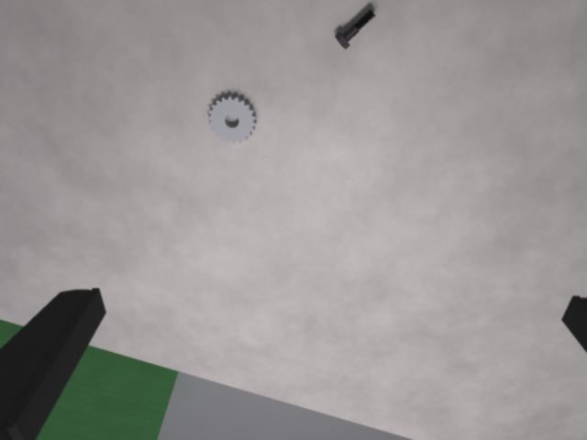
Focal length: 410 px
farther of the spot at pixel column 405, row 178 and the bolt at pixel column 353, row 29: spot at pixel column 405, row 178
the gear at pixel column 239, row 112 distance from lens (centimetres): 37.2
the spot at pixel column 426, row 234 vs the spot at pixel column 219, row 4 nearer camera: spot at pixel column 219, row 4
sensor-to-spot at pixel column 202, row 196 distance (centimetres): 42.7
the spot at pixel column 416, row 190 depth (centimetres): 41.7
